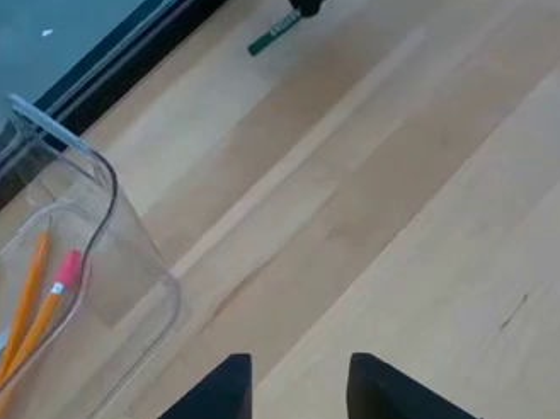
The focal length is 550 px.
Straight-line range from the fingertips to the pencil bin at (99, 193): 314 mm.
